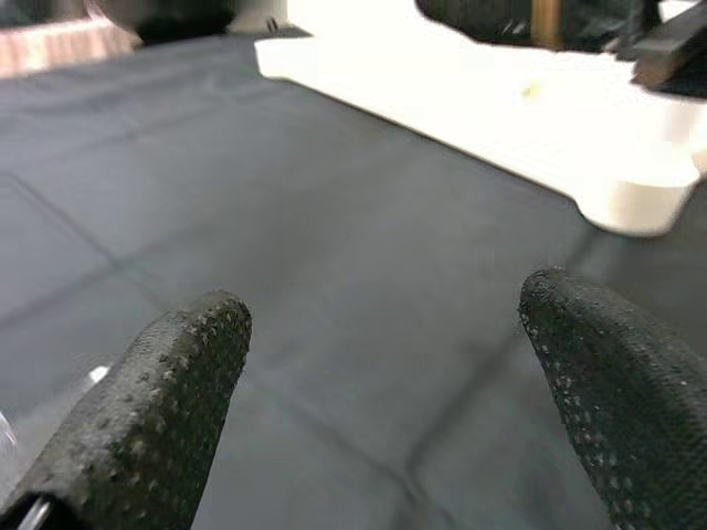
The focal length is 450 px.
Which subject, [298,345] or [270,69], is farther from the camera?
[270,69]

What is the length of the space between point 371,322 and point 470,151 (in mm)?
215

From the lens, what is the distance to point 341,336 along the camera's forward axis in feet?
0.72

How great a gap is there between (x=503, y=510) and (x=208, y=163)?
0.32 meters

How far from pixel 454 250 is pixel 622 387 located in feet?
0.69

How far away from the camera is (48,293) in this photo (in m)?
0.24

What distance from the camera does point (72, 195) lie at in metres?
0.33

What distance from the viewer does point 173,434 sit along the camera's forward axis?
6.4cm

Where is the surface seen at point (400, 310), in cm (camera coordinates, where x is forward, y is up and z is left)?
(23.3, -2.5, -2.1)

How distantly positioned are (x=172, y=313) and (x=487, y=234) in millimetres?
242

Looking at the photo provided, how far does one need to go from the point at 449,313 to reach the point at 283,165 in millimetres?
202

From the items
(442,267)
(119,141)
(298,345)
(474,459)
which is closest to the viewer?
(474,459)

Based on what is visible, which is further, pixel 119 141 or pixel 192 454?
pixel 119 141

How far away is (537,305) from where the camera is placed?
0.09 meters

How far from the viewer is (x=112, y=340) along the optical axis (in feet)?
0.71

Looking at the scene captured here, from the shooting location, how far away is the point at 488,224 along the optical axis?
11.81 inches

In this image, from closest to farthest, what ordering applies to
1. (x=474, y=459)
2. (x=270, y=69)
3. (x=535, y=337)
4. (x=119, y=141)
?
1. (x=535, y=337)
2. (x=474, y=459)
3. (x=119, y=141)
4. (x=270, y=69)

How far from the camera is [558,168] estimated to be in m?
0.32

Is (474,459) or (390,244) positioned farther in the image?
(390,244)

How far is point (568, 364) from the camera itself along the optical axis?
81mm

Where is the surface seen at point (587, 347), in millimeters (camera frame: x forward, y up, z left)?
(76, -14, -38)

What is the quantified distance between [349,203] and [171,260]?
12.4 cm

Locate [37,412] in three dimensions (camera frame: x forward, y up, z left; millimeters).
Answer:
(183, -62, 133)
